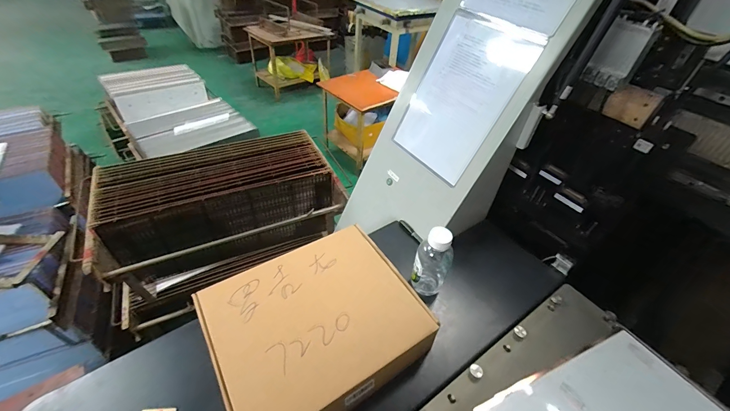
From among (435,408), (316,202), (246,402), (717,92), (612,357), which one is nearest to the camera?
(246,402)

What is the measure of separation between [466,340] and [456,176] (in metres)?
0.32

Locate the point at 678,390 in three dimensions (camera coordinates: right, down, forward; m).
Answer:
(0.503, 0.296, 0.510)

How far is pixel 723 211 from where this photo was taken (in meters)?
0.69

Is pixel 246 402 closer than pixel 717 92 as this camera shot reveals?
Yes

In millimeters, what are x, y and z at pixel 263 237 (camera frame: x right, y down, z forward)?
(-328, 104, 1029)

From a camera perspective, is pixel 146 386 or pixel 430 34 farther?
pixel 430 34

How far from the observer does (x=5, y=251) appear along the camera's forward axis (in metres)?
0.92

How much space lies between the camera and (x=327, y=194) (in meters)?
1.04

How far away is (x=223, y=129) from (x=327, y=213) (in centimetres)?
70.9

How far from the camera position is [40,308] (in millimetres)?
901

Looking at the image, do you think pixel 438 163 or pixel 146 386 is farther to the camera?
pixel 438 163

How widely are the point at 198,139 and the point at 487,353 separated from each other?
4.244 feet

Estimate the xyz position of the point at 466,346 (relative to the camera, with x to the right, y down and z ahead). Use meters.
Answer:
(0.185, 0.256, 0.577)

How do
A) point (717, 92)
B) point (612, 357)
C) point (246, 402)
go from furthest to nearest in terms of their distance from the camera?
point (717, 92)
point (612, 357)
point (246, 402)

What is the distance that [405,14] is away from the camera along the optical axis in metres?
2.21

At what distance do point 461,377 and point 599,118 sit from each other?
62.0 centimetres

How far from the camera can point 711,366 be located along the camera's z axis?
0.69 metres

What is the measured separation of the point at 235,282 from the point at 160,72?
65.94 inches

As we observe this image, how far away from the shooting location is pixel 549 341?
57.2cm

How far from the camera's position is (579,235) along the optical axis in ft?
2.42

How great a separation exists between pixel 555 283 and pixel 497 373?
27.5 centimetres

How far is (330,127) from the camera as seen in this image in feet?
7.73
